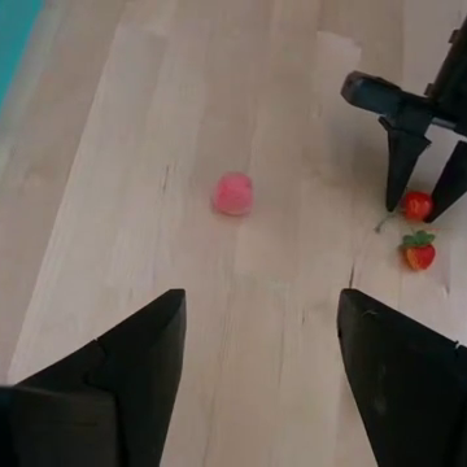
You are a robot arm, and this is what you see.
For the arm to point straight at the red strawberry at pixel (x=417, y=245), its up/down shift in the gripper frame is 7 cm down.
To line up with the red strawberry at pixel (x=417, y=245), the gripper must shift right.
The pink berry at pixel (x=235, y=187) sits 22 cm from the gripper's fingertips.
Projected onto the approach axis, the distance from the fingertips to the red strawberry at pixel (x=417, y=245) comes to 23 cm.
